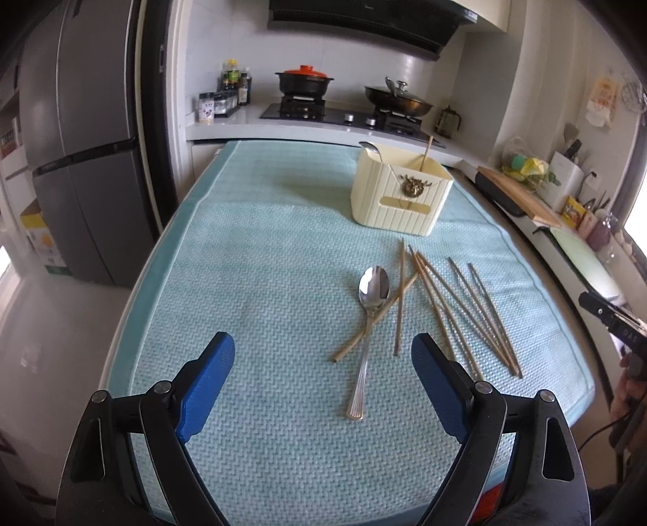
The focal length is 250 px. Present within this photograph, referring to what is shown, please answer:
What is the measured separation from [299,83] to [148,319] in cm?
96.8

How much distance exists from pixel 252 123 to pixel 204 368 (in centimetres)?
83.3

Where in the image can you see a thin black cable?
(599, 431)

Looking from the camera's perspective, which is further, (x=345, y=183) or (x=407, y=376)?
(x=345, y=183)

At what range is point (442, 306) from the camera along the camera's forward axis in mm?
323

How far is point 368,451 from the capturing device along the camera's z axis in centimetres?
18.4

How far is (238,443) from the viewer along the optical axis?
6.91 inches

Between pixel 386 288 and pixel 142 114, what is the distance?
865 mm

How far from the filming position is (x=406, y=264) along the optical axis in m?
0.378

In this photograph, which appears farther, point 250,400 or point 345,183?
point 345,183

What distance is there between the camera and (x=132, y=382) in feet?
0.612

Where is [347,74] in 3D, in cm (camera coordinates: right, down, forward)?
(13.5, -101.4, 101.8)

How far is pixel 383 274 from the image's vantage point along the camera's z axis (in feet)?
1.088

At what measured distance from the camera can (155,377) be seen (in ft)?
0.656

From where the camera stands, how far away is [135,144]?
1.965 ft

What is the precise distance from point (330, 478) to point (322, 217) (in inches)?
15.56

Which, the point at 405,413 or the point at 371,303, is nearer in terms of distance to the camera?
the point at 405,413

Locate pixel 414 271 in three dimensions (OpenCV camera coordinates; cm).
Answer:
(14.4, 0.5, 36.9)
